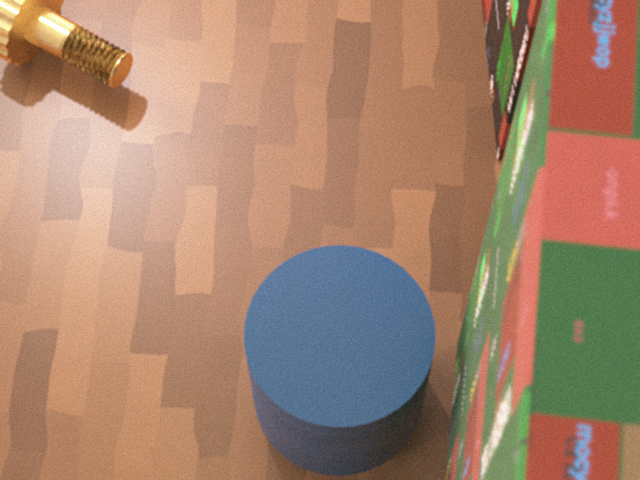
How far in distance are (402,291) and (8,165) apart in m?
0.140

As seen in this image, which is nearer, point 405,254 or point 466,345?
point 466,345

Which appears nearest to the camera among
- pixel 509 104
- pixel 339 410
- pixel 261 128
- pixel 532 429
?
pixel 532 429

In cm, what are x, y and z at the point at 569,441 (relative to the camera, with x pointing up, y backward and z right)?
(-2.8, -20.6, 3.5)

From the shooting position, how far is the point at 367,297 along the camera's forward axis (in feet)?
1.217

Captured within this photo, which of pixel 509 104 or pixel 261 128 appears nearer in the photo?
pixel 509 104

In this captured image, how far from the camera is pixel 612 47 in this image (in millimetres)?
230

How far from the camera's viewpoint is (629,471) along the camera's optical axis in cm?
20.4

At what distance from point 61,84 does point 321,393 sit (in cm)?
14.9

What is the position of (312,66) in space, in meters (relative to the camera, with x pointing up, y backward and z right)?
(0.054, -0.454, -0.002)

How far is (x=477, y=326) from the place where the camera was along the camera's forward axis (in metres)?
0.334

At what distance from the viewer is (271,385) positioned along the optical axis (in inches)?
14.25

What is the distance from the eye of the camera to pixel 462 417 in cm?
35.4

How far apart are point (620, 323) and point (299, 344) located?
162mm

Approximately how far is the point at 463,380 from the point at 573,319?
6.15 inches

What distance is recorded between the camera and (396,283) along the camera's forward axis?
37.2 cm

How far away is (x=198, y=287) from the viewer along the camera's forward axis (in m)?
0.427
